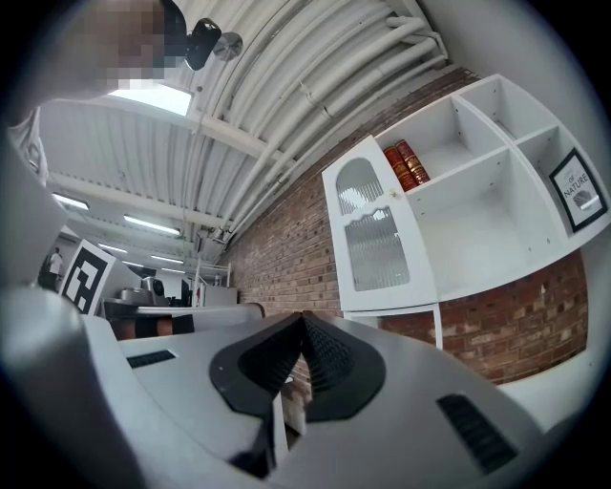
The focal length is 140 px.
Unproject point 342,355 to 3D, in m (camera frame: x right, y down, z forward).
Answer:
(0.019, 0.060, 0.063)

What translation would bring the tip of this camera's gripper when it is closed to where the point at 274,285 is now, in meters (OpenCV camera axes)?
(-0.306, 0.376, 1.296)

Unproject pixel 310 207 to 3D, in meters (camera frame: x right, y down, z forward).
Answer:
(0.045, -0.303, 1.228)

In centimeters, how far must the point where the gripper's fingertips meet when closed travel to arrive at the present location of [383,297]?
36.6

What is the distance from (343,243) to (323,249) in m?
0.50

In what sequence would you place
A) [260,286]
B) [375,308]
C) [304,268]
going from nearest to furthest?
[375,308] → [304,268] → [260,286]

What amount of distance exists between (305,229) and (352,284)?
81.3 cm

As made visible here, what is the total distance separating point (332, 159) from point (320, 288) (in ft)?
3.49

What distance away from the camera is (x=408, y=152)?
0.44m

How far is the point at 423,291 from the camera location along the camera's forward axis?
0.954 feet

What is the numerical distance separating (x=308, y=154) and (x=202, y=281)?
253.3 centimetres

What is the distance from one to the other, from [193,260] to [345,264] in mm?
4901

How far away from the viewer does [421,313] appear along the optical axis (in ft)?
1.59

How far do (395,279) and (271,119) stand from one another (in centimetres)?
168.9

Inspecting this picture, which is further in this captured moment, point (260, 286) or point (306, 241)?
point (260, 286)

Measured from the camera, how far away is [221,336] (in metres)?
0.06

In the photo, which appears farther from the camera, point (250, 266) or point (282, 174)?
point (250, 266)

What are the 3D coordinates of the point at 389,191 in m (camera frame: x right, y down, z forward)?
(0.255, -0.155, 0.387)

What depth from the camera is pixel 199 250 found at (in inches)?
134.39

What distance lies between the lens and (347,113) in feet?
2.85

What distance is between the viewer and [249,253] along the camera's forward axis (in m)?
2.09

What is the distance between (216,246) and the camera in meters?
3.24

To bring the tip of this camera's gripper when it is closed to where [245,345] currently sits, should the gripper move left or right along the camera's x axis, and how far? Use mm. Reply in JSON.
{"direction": "left", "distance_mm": 22}

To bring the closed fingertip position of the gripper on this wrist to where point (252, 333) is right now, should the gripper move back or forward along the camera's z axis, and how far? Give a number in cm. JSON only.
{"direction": "back", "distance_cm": 3.6}

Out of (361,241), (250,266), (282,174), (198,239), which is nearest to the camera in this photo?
(361,241)

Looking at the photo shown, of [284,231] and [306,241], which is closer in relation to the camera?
[306,241]

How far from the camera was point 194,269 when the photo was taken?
3783 millimetres
